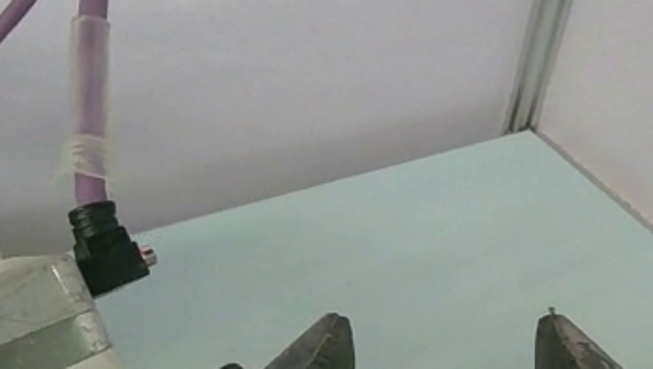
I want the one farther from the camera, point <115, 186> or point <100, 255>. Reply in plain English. As for point <115, 186> and point <100, 255>, the farther away is point <115, 186>.
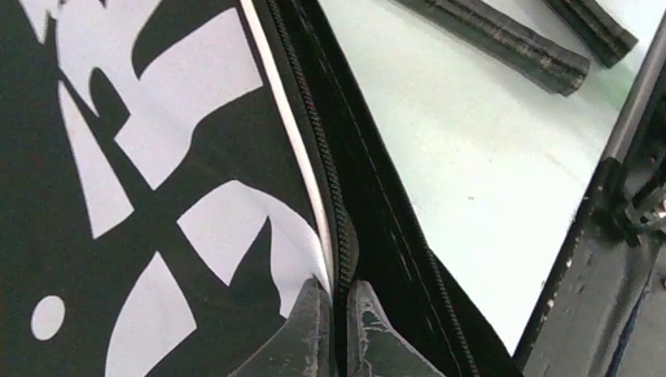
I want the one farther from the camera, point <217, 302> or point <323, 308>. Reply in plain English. As for point <217, 302> and point <323, 308>, the farther away is point <217, 302>.
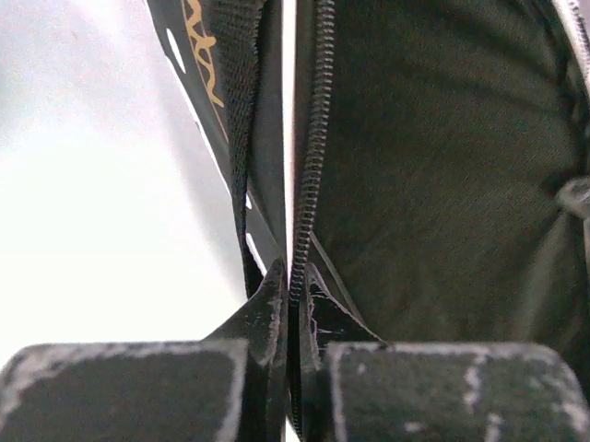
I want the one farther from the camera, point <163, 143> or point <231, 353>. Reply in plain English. As for point <163, 143> and point <231, 353>, the farther away is point <163, 143>.
